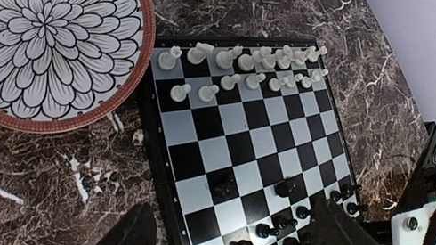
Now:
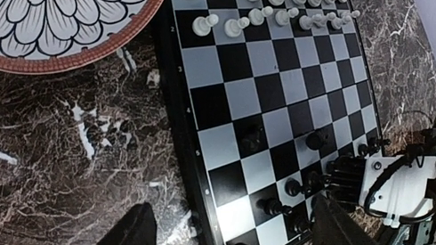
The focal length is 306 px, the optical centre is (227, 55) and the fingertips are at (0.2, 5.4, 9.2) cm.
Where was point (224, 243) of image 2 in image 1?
out of view
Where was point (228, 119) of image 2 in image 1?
[202, 172]
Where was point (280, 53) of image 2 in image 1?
[250, 113]
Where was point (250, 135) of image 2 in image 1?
[221, 185]
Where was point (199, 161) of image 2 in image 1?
[177, 207]
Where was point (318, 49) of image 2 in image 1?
[288, 107]
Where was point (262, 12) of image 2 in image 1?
[231, 79]
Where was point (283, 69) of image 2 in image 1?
[253, 127]
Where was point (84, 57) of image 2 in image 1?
[79, 120]
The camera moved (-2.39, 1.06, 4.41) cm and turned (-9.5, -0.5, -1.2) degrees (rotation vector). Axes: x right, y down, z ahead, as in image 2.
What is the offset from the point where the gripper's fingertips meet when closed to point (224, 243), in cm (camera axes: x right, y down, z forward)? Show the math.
Match in image 1: out of view, so can't triangulate
Depth by eye ≈ 21.3 cm
Right of the camera ≈ -0.2 cm
Down from the camera ≈ 15.0 cm
From the fingertips = (right, down, depth) − fingertips = (-0.2, 15.0, 21.3) − (0.2, 5.4, 9.2) = (-0.4, 9.6, 12.1) cm
Would closing now pinch that exact spot? no
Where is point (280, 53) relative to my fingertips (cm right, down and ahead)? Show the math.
Match in image 1: (250, 113)
Lens distortion: small
With the camera's turn undone = (250, 113) rotated by (9.5, 0.5, 1.2) degrees = (252, 62)
Shift in x = 252 − 280 = -28 px
Pixels from centre = 252 − 227 = 25 px
Depth = (focal length × move right − pixels from centre × move ahead) / shift = (306 × (-2.39) − 25 × 4.41) / (-28) = (-731.34 − 110.25) / (-28) = -841.59 / (-28) = 30.1 cm
Right of the camera = (x − centre x) × depth / focal length = (280 − 227) × 30.1 / 306 = 5.2 cm
Down from the camera = (y − centre y) × depth / focal length = (53 − 55) × 30.1 / 306 = -0.2 cm
From the fingertips = (right, down, depth) − fingertips = (5.2, -0.2, 30.1) − (0.2, 5.4, 9.2) = (5.0, -5.6, 20.9) cm
Would closing now pinch that exact spot? no
